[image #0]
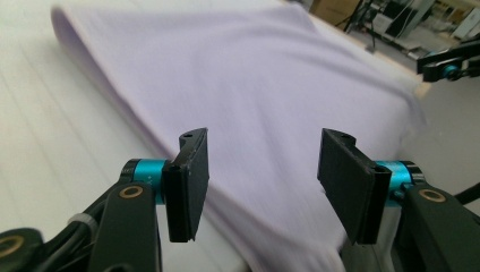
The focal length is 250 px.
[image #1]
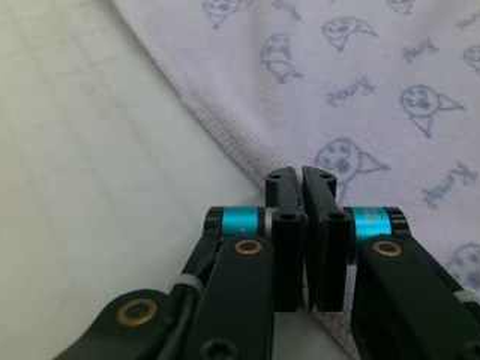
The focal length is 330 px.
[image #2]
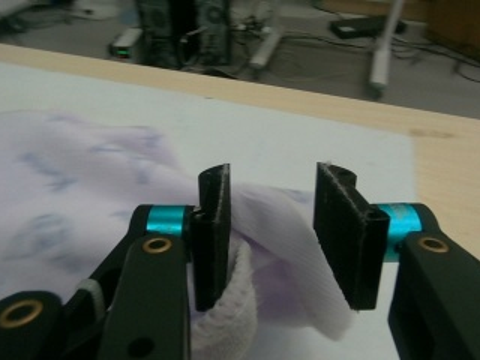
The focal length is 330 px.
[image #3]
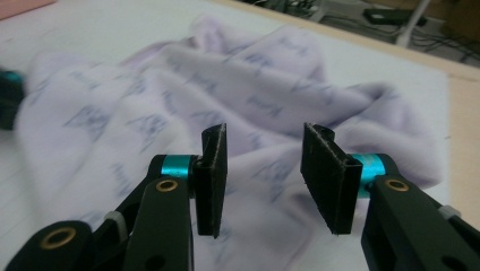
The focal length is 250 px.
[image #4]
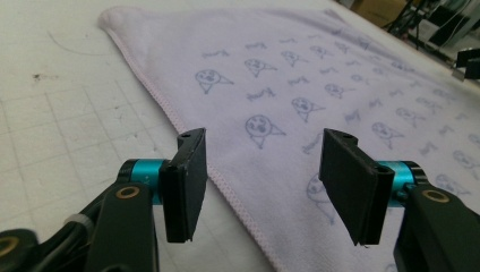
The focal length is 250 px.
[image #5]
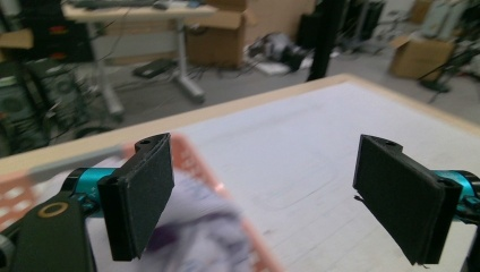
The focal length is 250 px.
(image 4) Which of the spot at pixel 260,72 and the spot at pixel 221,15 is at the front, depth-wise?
the spot at pixel 260,72
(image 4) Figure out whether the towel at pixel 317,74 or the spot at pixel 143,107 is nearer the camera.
The spot at pixel 143,107 sits closer.
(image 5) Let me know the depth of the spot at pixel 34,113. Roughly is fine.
Close to 1209 mm.
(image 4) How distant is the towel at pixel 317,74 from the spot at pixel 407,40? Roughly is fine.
My estimate is 3064 mm.
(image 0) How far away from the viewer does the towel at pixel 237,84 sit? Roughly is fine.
243 mm from the camera.
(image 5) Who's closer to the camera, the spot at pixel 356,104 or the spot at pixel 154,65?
The spot at pixel 356,104 sits closer.
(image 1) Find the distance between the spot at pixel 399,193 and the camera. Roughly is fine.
Its depth is about 108 mm.
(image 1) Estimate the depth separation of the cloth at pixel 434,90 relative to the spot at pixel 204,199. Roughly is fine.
It's 31 mm deeper.
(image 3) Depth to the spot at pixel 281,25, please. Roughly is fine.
Approximately 362 mm.
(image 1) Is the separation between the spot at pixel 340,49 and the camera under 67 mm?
No.
